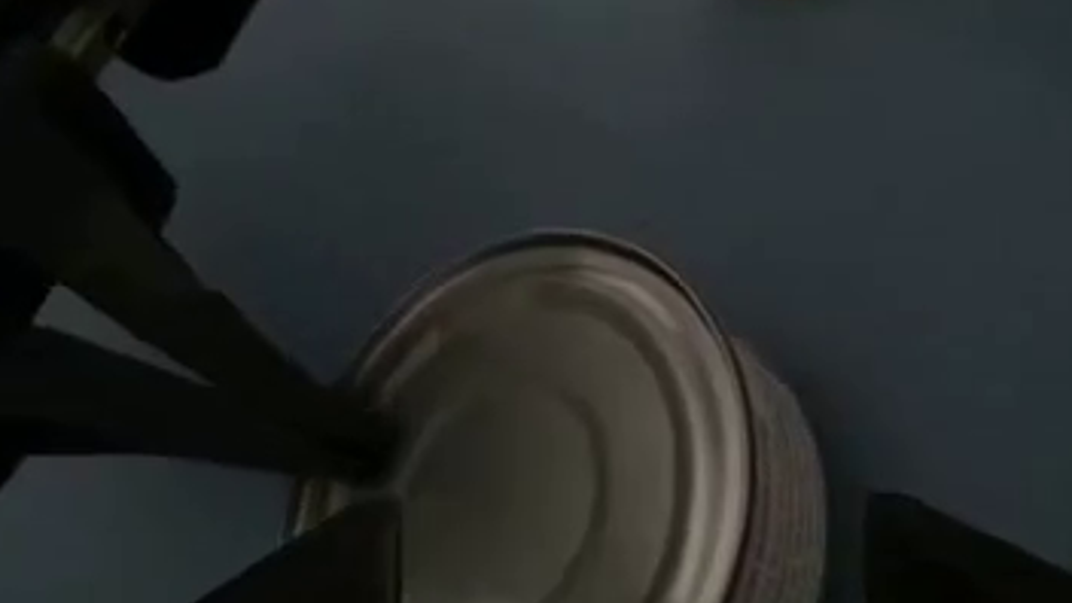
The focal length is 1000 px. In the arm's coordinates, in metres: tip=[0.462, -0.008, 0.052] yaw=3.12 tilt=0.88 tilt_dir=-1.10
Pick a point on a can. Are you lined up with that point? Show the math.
Can: at (604, 482)
Where the gripper would land if lowered vertically: (746, 572)
Error right in the picture ≈ -0.021 m
Error up in the picture ≈ 0.016 m
Picture right, in the arm's axes = (cos(yaw), sin(yaw)) = (cos(3.12), sin(3.12)) = (-1.000, 0.022)
Picture up, in the arm's axes = (-sin(yaw), cos(yaw)) = (-0.022, -1.000)
Move = error right · picture right + error up · picture up = -0.021 · (-1.000, 0.022) + 0.016 · (-0.022, -1.000) = (0.021, -0.016) m
New position = tip + move = (0.462, -0.008) + (0.021, -0.016) = (0.483, -0.024) m
Length of the move = √(0.021² + (-0.016)²) = 0.026 m
Lined up (within 0.02 m)? 0.026 ≥ 0.02, so no
